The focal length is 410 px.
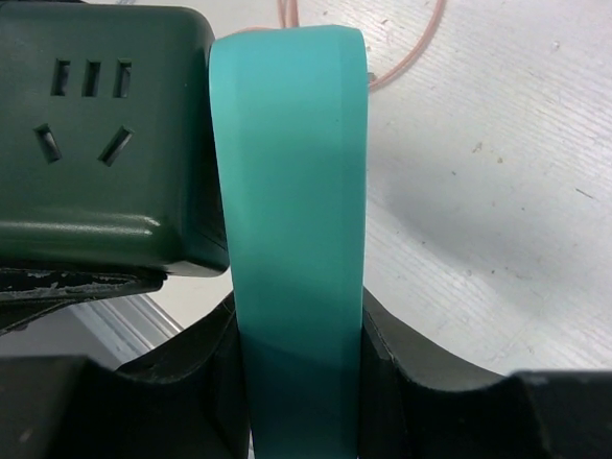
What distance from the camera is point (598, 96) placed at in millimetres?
218

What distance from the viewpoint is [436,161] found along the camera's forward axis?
0.860 ft

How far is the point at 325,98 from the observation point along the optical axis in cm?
7.8

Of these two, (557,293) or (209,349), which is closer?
(209,349)

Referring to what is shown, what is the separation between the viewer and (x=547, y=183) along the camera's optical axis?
23.4cm

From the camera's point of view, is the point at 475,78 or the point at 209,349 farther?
the point at 475,78

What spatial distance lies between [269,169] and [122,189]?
0.093 feet

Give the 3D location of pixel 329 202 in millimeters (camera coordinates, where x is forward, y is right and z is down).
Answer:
(84, 5, -5)

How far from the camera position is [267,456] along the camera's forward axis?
0.360 feet

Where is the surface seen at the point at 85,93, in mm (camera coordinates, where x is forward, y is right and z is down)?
(82, -44, -27)

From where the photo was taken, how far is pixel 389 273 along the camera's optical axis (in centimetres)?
28.7

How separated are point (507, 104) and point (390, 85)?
0.073 m

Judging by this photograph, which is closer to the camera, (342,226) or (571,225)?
(342,226)

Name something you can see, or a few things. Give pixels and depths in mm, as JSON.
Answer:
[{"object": "plug", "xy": [289, 172], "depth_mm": 82}]

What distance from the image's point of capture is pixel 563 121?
0.744 feet

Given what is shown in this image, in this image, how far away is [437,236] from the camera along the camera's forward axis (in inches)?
10.54

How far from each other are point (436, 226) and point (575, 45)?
124mm

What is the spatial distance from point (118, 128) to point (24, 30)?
30mm
